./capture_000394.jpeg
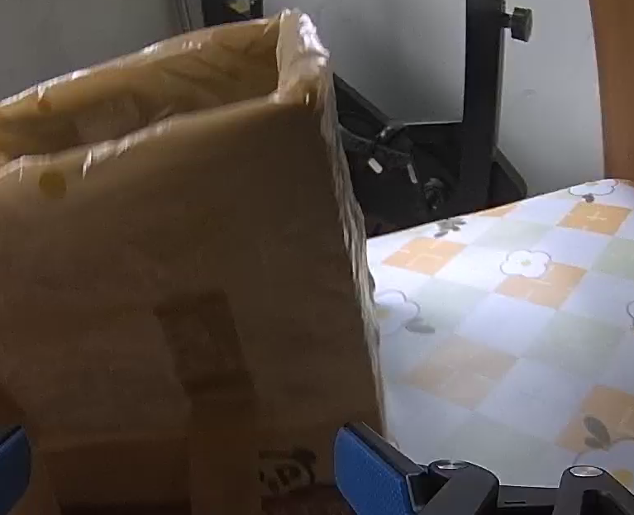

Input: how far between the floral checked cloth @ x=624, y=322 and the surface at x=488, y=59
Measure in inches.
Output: 26.3
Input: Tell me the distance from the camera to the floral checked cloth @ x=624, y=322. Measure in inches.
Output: 15.4
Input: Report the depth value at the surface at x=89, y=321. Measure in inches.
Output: 9.3
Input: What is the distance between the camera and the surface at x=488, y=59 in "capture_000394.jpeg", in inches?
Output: 37.4
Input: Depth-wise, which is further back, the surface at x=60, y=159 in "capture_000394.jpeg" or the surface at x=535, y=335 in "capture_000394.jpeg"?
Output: surface at x=535, y=335 in "capture_000394.jpeg"
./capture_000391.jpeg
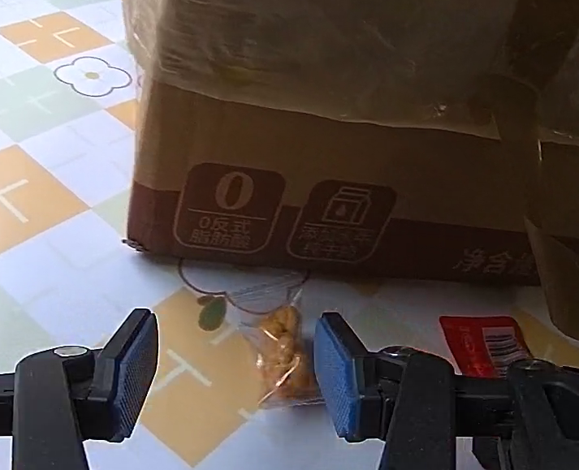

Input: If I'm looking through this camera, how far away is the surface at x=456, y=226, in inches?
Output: 9.5
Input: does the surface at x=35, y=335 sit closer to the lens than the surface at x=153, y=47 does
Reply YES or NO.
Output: NO
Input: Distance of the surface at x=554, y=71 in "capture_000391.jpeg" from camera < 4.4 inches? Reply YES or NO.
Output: NO
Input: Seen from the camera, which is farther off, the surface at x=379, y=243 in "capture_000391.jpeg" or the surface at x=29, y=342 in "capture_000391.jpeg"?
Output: surface at x=379, y=243 in "capture_000391.jpeg"
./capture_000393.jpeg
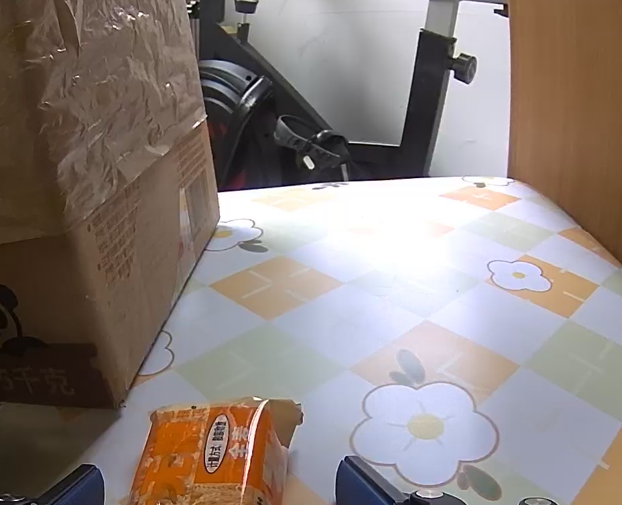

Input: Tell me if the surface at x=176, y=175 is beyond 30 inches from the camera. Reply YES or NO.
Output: NO
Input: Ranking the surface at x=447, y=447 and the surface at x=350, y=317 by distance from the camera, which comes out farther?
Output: surface at x=350, y=317
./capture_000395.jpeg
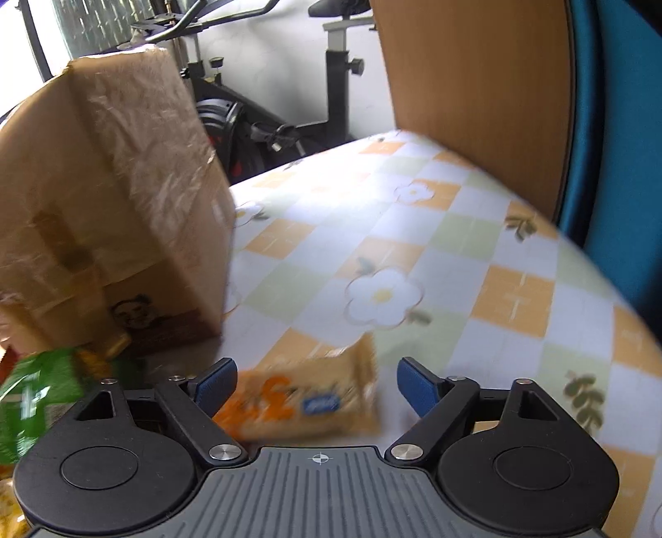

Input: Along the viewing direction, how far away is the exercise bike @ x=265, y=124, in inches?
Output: 32.8
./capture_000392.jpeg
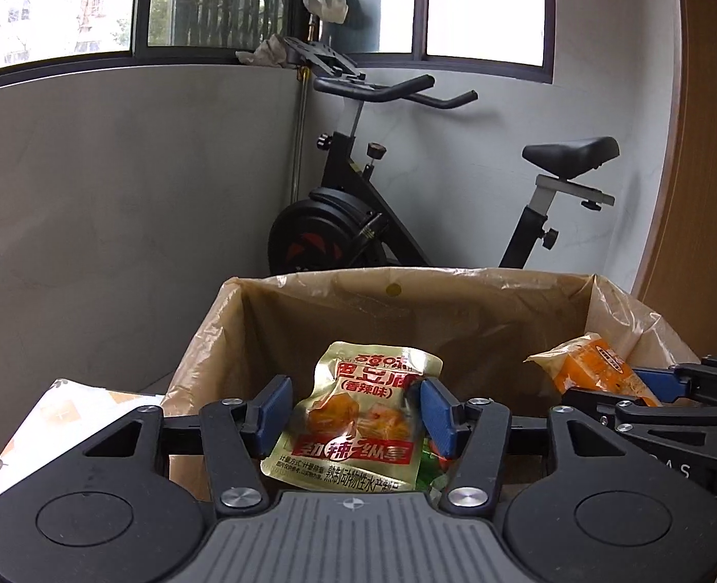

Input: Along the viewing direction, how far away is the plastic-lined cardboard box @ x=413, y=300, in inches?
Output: 10.5
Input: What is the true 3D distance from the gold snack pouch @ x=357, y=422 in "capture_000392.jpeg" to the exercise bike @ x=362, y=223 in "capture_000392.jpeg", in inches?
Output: 39.6
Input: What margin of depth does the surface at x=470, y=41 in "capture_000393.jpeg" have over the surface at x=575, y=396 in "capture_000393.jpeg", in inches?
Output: 32.9
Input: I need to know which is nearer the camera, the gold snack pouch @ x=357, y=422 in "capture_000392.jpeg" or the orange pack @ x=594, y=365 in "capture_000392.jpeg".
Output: gold snack pouch
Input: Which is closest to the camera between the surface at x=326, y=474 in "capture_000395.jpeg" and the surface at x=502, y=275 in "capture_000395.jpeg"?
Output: surface at x=326, y=474 in "capture_000395.jpeg"
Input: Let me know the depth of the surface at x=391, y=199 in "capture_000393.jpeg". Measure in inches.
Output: 16.4
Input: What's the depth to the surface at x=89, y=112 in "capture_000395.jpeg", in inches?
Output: 4.2
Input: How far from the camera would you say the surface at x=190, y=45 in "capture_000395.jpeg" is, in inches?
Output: 31.6
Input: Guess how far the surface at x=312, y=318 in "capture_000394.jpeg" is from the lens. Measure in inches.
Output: 9.4
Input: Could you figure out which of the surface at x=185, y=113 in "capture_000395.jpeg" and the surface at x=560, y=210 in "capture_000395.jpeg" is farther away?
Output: surface at x=560, y=210 in "capture_000395.jpeg"
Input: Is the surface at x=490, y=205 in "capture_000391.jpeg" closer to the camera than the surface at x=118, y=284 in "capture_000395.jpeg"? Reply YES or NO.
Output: NO
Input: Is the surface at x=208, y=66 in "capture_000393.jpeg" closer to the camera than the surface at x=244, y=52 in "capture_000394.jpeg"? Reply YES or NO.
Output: NO
